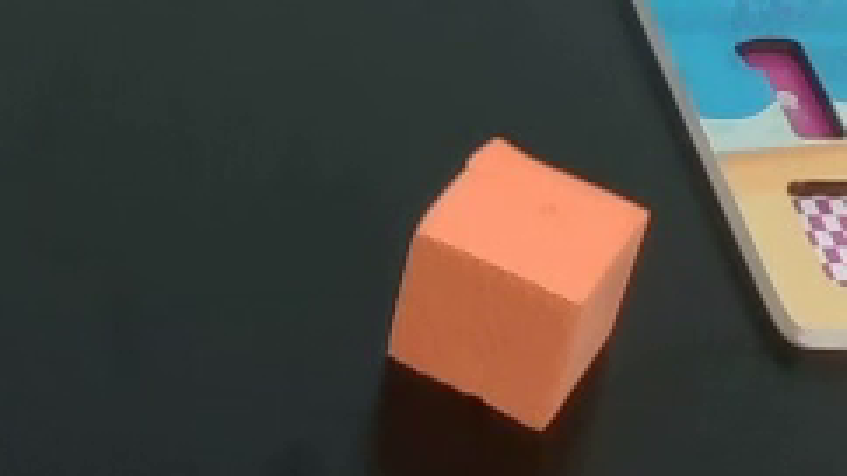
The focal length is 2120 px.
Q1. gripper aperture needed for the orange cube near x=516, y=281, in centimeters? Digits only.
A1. 4.1

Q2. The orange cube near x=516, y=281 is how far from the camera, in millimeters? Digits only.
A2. 380

